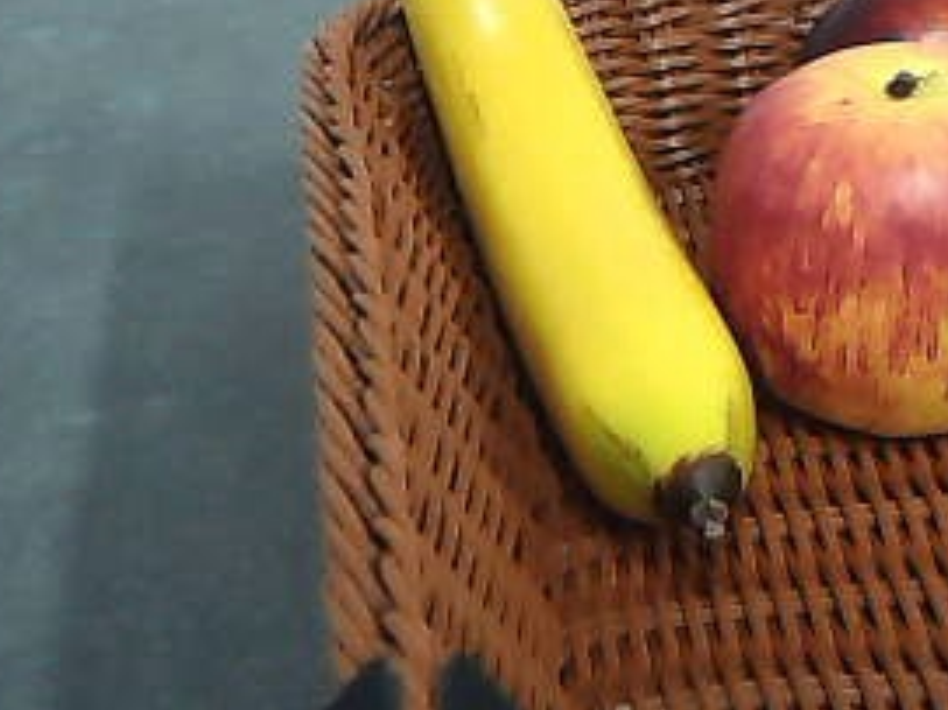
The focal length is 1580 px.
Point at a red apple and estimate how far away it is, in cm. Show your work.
Pixel: (897, 183)
Endpoints: (895, 43), (895, 435)
Size in the image = 435 - 43 = 392 px
Actual size ≈ 7.6 cm
Distance from the camera = focal length · actual size / size in the image = 1580 · 7.6 / 392 = 30.6 cm
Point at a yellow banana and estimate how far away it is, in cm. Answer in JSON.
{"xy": [610, 306], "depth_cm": 29.3}
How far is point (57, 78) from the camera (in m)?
0.551
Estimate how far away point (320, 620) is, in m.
0.304
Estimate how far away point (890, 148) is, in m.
0.286
